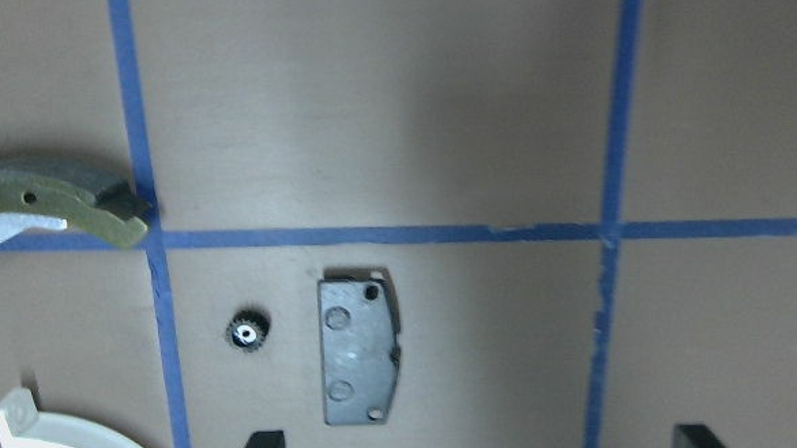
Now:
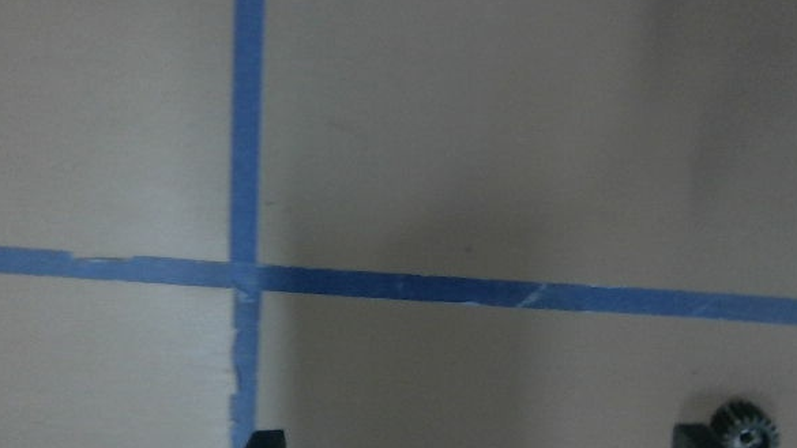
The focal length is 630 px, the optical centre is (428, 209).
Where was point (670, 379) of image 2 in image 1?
out of view
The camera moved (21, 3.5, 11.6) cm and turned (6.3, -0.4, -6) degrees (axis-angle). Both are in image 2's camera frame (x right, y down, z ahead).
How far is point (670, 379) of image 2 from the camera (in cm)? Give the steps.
Match in image 1: out of view, so can't triangulate
Depth ≈ 21.9 cm
